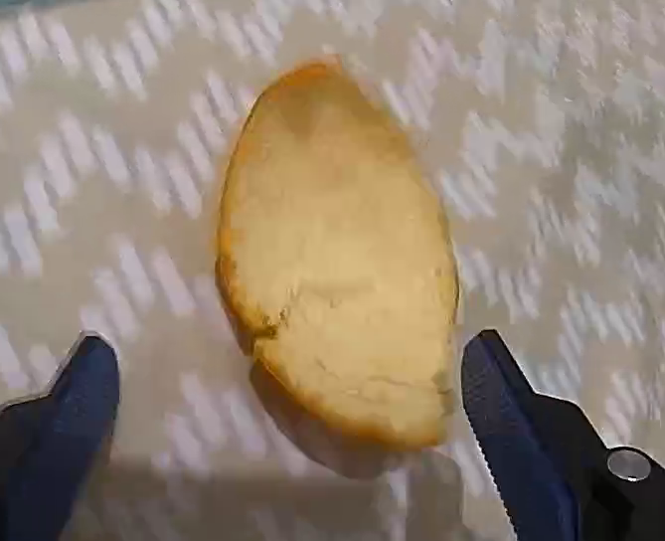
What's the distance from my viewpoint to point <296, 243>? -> 13.5 cm or so.
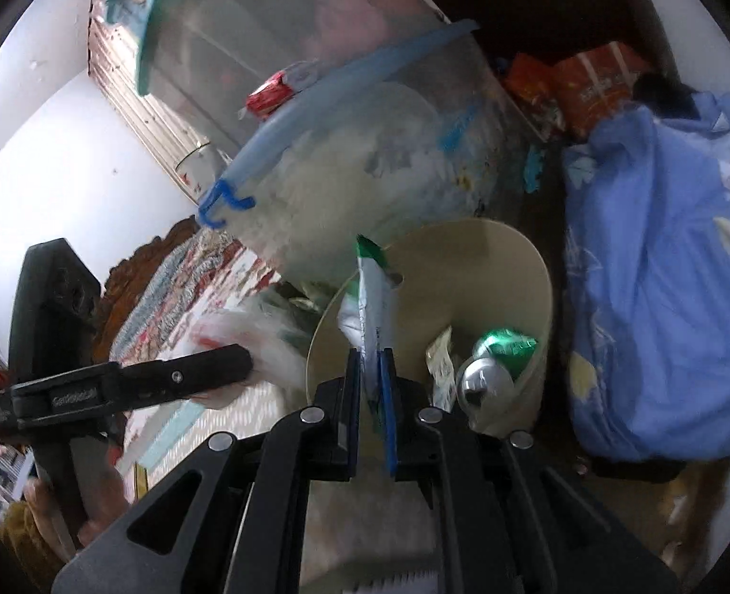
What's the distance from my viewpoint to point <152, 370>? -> 9.6 cm or so.
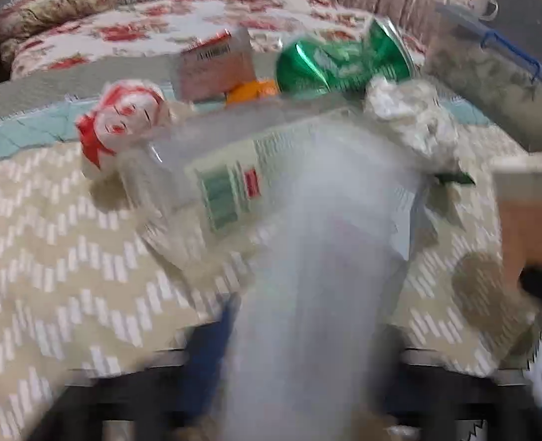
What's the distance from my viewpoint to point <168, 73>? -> 32.4 cm or so.
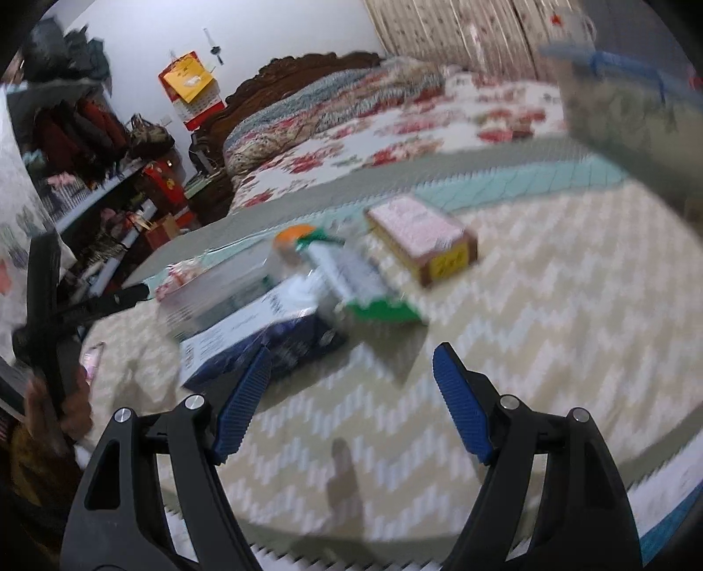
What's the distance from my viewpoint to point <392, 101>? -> 119.6 cm or so.
